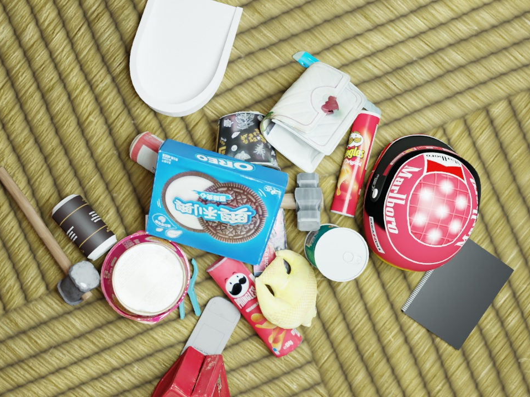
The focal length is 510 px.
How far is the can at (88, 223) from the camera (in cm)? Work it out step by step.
Opposite edges: (61, 200), (105, 252)
Physical span across the line of sight ~ 13.9 cm
Span in the image = sqrt((105 - 61)**2 + (252 - 200)**2) = 68 px
Distance = focal length * physical span / span in the image = 510 * 13.9 / 68 = 104.2 cm
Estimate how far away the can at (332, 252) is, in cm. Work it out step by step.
Opposite edges: (304, 252), (368, 252)
Physical span across the line of sight ~ 12.7 cm
Span in the image = 368 - 304 = 64 px
Distance = focal length * physical span / span in the image = 510 * 12.7 / 64 = 101.2 cm
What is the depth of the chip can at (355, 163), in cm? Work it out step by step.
Opposite edges: (368, 110), (341, 215)
Physical span across the line of sight ~ 22.2 cm
Span in the image = sqrt((368 - 341)**2 + (215 - 110)**2) = 108 px
Distance = focal length * physical span / span in the image = 510 * 22.2 / 108 = 104.8 cm
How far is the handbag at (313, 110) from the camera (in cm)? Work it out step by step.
Opposite edges: (347, 74), (282, 154)
Physical span across the line of sight ~ 20.1 cm
Span in the image = sqrt((347 - 282)**2 + (154 - 74)**2) = 103 px
Distance = focal length * physical span / span in the image = 510 * 20.1 / 103 = 99.5 cm
